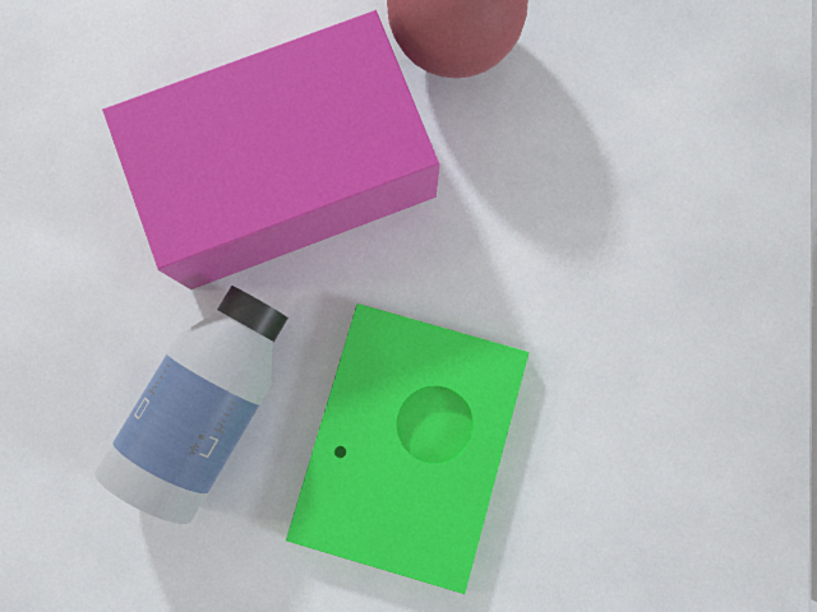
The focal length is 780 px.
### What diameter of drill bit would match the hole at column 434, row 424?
0.04 m

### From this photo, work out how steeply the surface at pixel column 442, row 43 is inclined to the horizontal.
62°

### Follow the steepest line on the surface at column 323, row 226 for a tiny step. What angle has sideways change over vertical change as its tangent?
0°

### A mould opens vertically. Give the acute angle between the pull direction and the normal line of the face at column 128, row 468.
16°

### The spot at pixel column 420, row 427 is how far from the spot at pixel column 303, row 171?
0.13 m

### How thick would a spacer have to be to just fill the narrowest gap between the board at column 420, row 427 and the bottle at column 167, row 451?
0.03 m

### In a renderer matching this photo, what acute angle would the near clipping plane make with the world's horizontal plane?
8°

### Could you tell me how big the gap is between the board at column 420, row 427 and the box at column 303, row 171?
0.04 m

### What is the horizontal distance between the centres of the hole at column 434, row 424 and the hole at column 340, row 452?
0.05 m

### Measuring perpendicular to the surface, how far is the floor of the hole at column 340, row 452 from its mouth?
0.01 m

